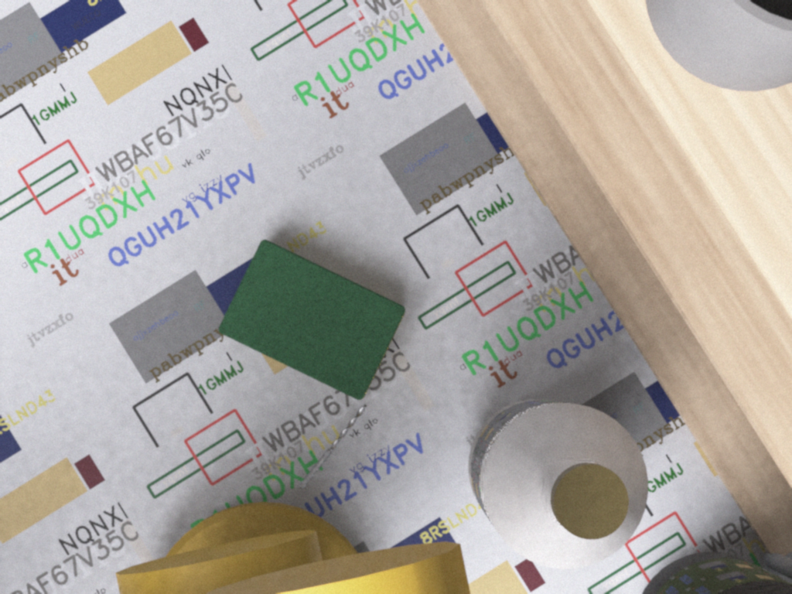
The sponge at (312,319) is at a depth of 103.7 cm.
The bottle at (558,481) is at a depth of 77.0 cm.
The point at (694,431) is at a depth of 105.7 cm.
